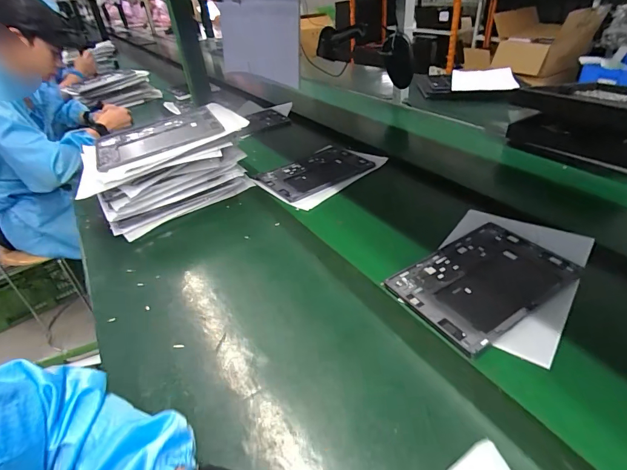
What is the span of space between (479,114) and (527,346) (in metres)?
1.040

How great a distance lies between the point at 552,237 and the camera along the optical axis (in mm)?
615

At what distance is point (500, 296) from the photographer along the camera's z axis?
0.521 meters

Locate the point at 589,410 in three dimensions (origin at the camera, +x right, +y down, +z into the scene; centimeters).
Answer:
(29.8, 18.9, 39.3)

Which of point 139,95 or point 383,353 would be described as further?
point 139,95

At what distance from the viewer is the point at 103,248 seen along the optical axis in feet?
2.435

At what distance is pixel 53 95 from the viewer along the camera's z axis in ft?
5.887

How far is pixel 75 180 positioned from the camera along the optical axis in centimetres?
108.6

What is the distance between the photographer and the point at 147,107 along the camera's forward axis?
1679mm

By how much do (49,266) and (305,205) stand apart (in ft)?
4.821

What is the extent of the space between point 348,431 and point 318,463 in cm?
4.5

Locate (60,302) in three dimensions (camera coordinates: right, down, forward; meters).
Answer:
(-1.188, 0.317, 1.707)

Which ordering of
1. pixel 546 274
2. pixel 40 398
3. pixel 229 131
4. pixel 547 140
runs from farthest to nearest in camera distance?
pixel 547 140 → pixel 229 131 → pixel 546 274 → pixel 40 398

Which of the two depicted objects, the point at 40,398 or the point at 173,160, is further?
the point at 173,160

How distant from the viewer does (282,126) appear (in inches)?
49.69

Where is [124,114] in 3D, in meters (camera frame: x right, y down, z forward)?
(-0.679, -0.434, 1.308)

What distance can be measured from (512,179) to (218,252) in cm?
70.5

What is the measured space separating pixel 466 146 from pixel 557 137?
0.735 ft

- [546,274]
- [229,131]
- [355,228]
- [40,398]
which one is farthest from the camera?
[229,131]

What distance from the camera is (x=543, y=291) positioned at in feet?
1.706

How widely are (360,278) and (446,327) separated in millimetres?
144

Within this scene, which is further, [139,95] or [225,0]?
[139,95]

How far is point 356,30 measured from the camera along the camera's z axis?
1.175 m
